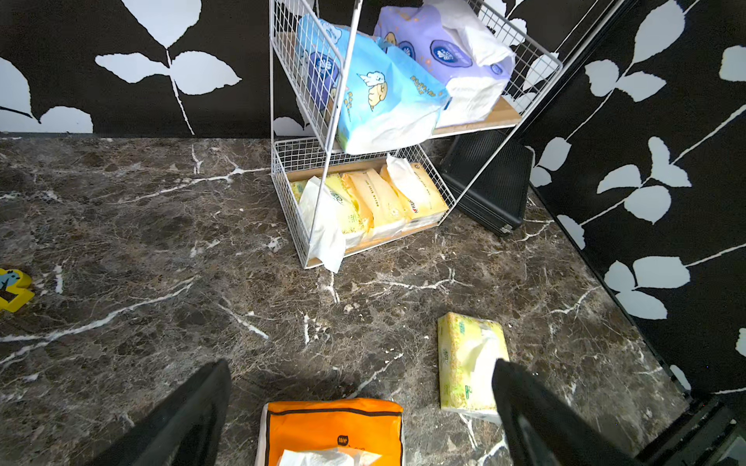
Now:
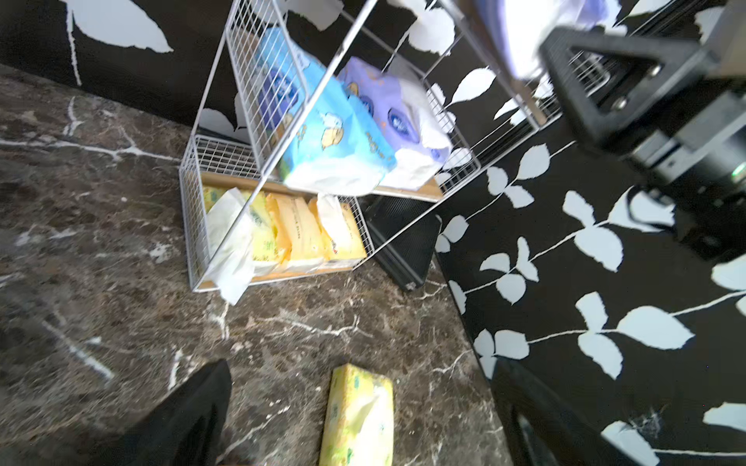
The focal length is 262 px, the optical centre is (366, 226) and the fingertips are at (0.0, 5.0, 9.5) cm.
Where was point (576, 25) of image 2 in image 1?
out of view
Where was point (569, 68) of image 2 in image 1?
out of view
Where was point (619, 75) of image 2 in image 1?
out of view
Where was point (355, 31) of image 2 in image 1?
out of view
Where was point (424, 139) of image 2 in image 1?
[478, 58]
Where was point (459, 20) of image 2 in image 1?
out of view
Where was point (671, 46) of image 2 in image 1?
out of view
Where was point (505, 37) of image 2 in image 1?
out of view
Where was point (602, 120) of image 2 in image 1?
out of view
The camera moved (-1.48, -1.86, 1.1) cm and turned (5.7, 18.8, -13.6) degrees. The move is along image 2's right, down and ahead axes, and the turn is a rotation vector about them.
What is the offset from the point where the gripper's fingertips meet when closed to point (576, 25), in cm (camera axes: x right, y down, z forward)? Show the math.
Same point in image 1: out of view, so can't triangulate
Depth by eye: about 17.1 cm
Right of the camera: about 13.8 cm
Down from the camera: about -12.3 cm
Offset = (right, down, depth) - fingertips = (13.8, -12.3, 17.1) - (0.0, 5.0, 9.5) = (13.8, -17.3, 7.6) cm
Between the fingers? no
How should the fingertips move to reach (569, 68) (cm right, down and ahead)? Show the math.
Same point in image 1: out of view, so can't triangulate
Depth by eye: about 17.7 cm
Right of the camera: about 13.8 cm
Down from the camera: about -10.0 cm
Offset = (right, down, depth) - fingertips = (13.8, -10.0, 17.7) - (0.0, 5.0, 9.5) = (13.8, -15.0, 8.2) cm
Between the fingers? no
